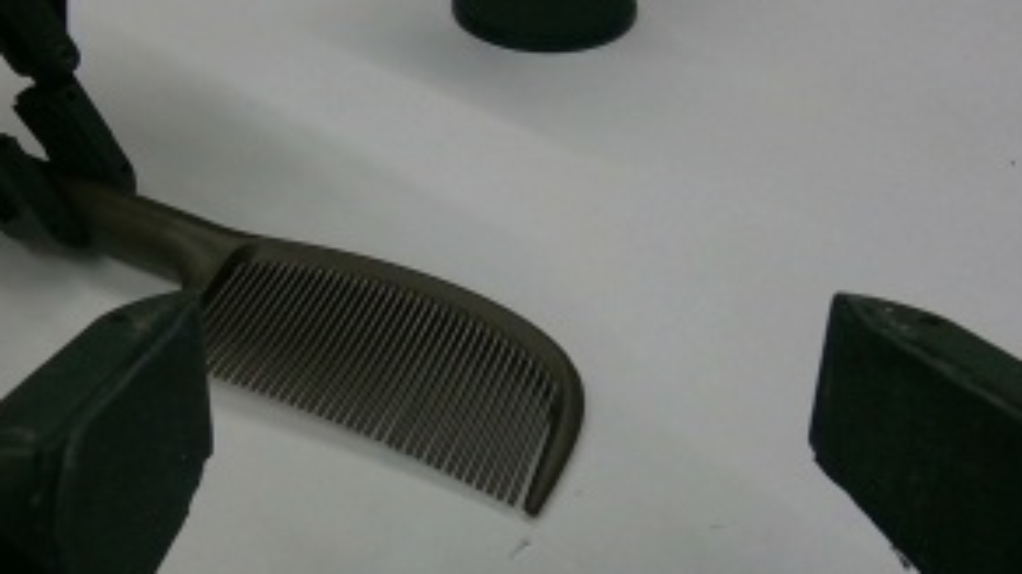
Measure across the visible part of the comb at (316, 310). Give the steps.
True size: about 4.6 cm
Endpoints: (277, 400), (342, 252)
Apparent size = sqrt((342 - 277)^2 + (400 - 252)^2) = 162 px
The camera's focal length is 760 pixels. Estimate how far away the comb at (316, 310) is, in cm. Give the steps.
Distance from the camera = focal length * true size / apparent size = 760 * 4.6 / 162 = 21.6 cm
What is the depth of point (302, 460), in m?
0.18
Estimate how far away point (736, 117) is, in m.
0.28
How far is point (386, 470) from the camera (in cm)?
18.1
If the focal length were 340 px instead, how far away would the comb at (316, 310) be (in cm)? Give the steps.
Distance from the camera = focal length * true size / apparent size = 340 * 4.6 / 162 = 9.7 cm
